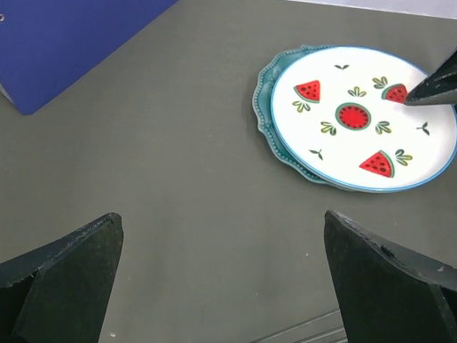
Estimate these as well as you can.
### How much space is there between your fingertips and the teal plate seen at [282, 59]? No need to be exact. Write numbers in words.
Thirteen inches.

